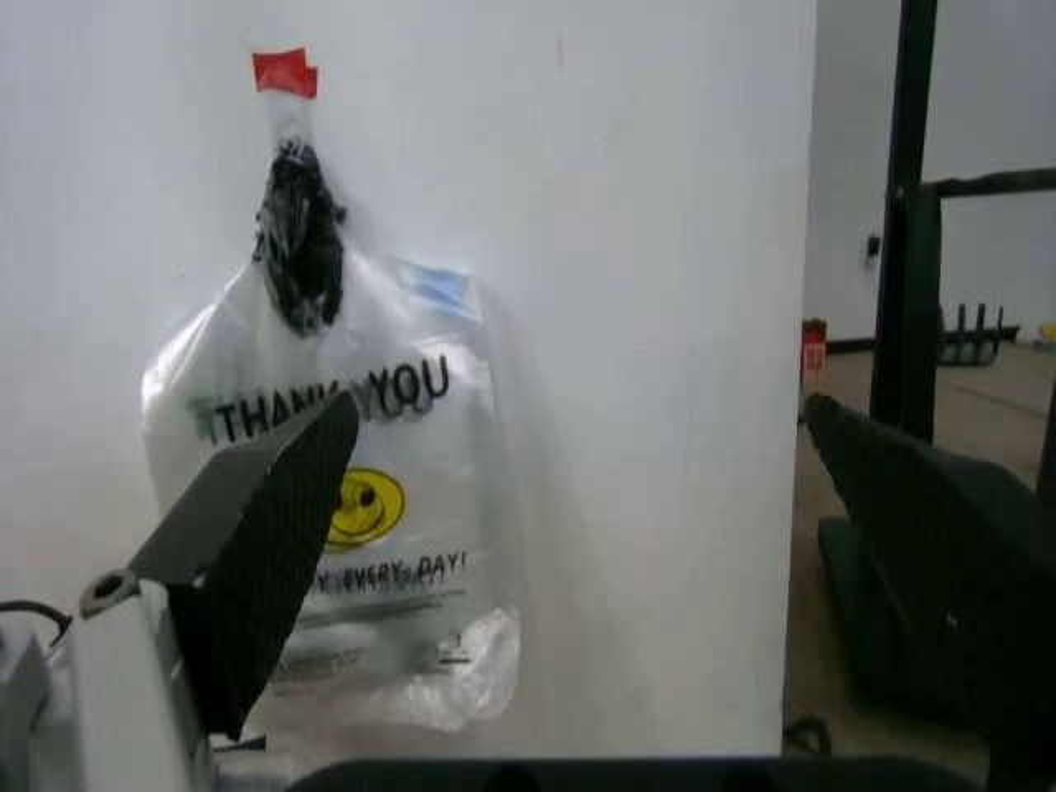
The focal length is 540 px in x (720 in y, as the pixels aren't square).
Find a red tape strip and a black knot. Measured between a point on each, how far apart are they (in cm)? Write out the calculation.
Red tape strip: pixel (284, 71), depth ≈ 50.3 cm
Black knot: pixel (301, 238), depth ≈ 49.4 cm
Offset across the image ≈ 12.3 cm
Depth offset = 50.3 − 49.4 = 0.9 cm
Distance = √(offset across the image² + depth offset²) = √(12.3² + 0.9²) = 12.3 cm
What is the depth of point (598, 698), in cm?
63.2
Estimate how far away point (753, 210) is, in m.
0.540
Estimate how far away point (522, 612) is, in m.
0.608
